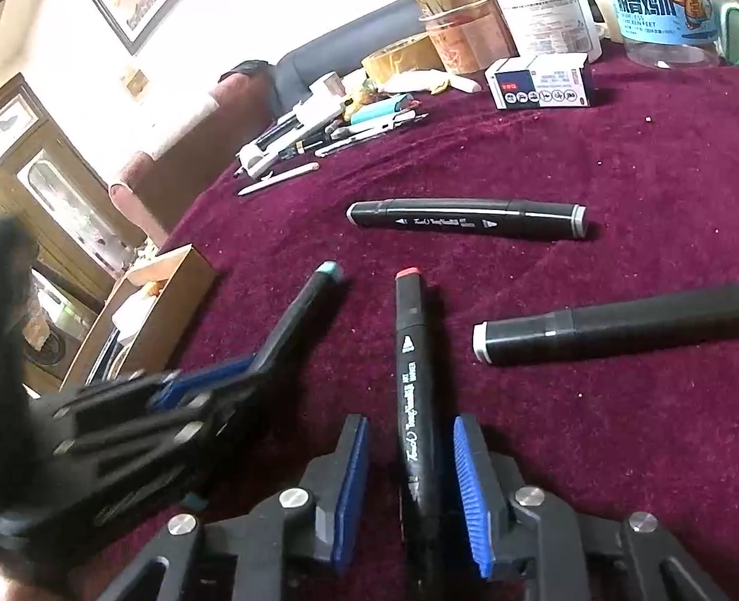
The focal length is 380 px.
Query: How much distance lies between point (x=530, y=271) and point (x=483, y=430), point to point? I need it in m. Round it. Leave out the unit.
Result: 0.07
Query: What's the camera's distance to point (x=505, y=598)? I need it in m. Round it. Leave out the unit.
Result: 0.08
Query: Point (x=483, y=430): less than 0.053 m from camera?
Result: nope
Query: Distance of point (x=174, y=414) from the lens? I need it in m. Round it. Leave out the unit.
Result: 0.13
